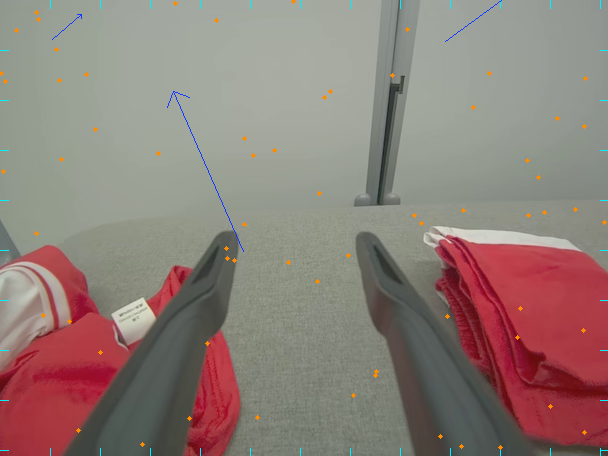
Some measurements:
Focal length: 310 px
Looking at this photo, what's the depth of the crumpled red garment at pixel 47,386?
6.8 inches
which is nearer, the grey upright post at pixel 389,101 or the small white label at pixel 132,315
the small white label
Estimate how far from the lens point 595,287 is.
8.8 inches
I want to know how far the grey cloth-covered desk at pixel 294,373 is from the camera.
8.6 inches
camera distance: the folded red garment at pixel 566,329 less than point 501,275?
yes
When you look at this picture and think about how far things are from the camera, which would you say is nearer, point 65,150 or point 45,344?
point 45,344
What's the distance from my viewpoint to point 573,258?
10.1 inches
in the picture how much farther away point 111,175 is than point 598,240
14.7 inches
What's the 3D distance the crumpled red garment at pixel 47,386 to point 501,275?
12.0 inches
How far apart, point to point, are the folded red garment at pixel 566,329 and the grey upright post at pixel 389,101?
21.8 inches
